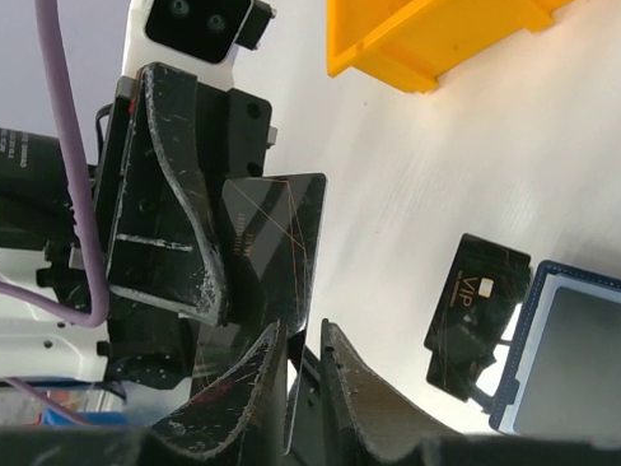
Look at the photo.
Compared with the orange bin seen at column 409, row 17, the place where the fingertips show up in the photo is lower.
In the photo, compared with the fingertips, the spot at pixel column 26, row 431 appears lower.
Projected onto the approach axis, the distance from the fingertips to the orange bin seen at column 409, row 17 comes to 22.4 cm.
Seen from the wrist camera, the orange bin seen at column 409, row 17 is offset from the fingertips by 6.0 cm to the right.
